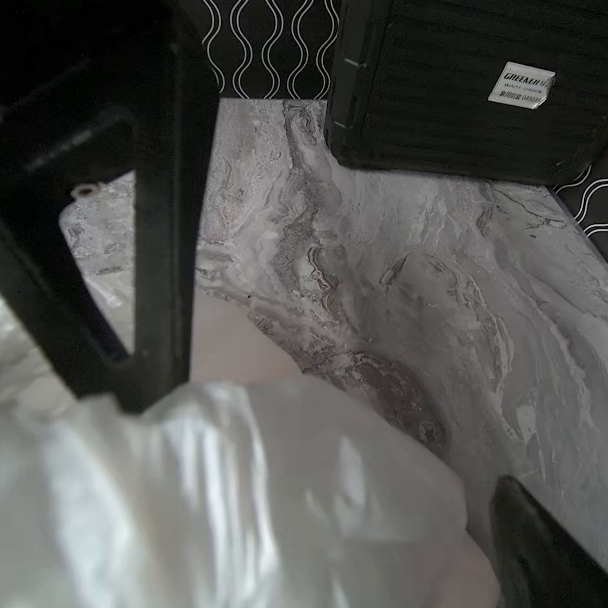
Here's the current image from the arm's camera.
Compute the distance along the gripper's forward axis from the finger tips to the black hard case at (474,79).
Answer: Approx. 15.1 inches.
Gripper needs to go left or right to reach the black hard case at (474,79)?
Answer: Right.
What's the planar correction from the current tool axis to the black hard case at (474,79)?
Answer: Right by 4.8 inches and up by 3.8 inches.
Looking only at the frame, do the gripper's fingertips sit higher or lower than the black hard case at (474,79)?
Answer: Lower.
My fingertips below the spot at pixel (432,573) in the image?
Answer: No.
